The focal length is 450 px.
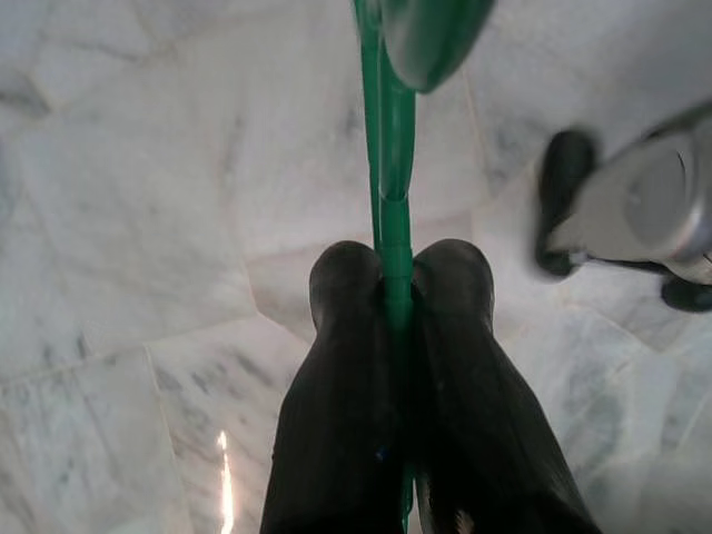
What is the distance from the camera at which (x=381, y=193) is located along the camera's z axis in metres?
0.078

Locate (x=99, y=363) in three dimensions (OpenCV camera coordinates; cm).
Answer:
(-43.2, 16.0, 75.2)

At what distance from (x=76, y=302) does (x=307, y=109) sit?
0.491 meters

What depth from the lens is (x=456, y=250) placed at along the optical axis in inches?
3.77

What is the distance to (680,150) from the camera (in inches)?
10.56

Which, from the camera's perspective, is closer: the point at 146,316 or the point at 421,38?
the point at 421,38

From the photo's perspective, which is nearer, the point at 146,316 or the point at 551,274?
the point at 551,274

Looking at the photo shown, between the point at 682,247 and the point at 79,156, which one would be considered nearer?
the point at 682,247

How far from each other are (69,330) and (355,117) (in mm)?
586

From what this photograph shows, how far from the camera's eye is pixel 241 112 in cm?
59.1

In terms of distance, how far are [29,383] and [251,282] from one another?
1.581ft

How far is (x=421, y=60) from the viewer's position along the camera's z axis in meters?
0.068

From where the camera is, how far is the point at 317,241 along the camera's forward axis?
24.79 inches

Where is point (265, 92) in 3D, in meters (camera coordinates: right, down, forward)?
(-0.116, -0.228, 0.576)

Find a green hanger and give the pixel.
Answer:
(387, 134)

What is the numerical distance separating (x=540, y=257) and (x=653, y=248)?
30.9 centimetres

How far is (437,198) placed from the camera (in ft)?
1.947

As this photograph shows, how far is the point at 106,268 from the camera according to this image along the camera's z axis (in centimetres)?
69.5
